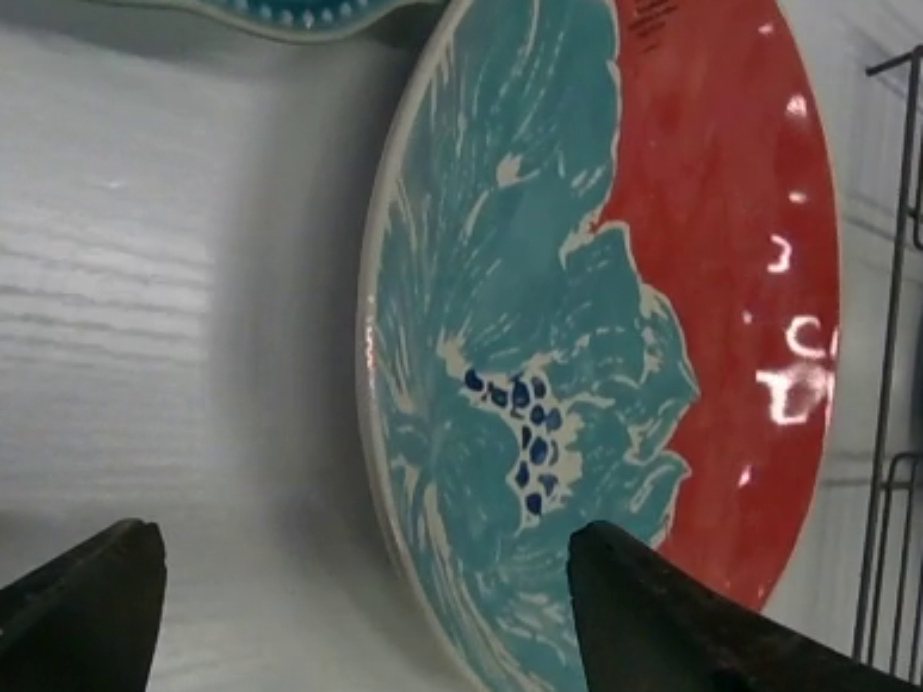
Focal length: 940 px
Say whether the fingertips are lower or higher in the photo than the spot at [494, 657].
higher
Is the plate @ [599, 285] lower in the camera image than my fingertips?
no
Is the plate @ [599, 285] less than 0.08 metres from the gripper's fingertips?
no
